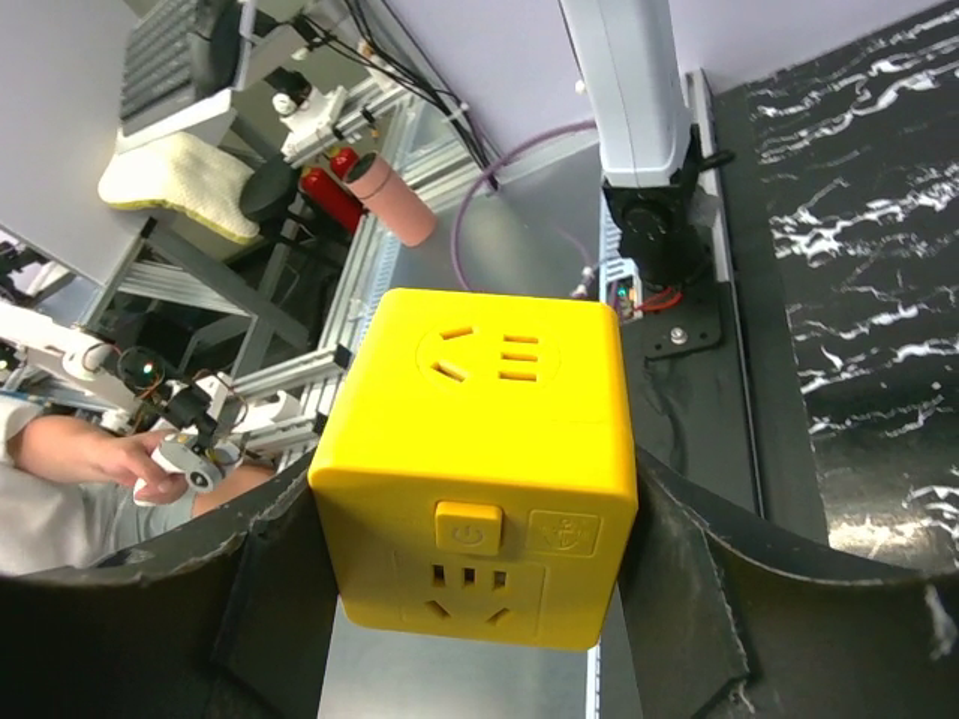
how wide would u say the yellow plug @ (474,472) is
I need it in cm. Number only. 5.6
